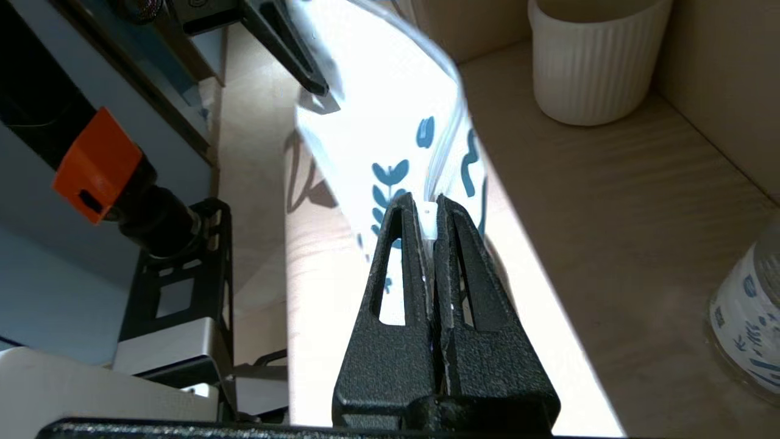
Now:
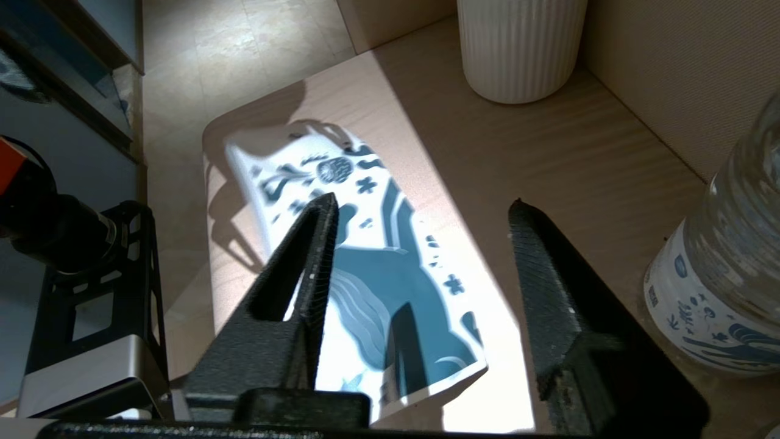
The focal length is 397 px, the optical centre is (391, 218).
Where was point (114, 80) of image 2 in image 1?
[199, 91]
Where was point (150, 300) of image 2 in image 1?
[224, 288]
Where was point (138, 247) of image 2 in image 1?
[217, 240]
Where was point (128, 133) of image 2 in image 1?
[207, 139]
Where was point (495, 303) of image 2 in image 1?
[554, 313]
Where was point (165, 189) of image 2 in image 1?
[234, 191]
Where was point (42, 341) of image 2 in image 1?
[132, 315]
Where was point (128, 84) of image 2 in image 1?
[211, 94]
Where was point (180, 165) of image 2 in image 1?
[249, 170]
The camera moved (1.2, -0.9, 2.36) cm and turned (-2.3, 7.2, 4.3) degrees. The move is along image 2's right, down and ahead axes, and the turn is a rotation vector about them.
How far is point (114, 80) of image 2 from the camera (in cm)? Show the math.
In image 1: (199, 91)
Lens distortion: small
Without the rotation = (199, 91) rotated by (2.3, -7.2, -4.3) degrees = (119, 81)
Parallax in x = 119 - 114 = 5 px, too small to triangulate
Depth by eye: about 201.8 cm
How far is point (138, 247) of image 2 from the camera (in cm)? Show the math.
In image 1: (217, 240)
Lens distortion: small
Without the rotation = (217, 240) rotated by (2.3, -7.2, -4.3) degrees = (156, 241)
Parallax in x = 156 - 138 = 18 px
Pixels from centre = 156 - 391 = -235 px
Depth = (focal length * move right - pixels from centre * move ahead) / parallax = (397 * 1.2 - (-235) * 2.36) / 18 = (476.4 - (-554.6)) / 18 = 1031 / 18 = 57.3 cm
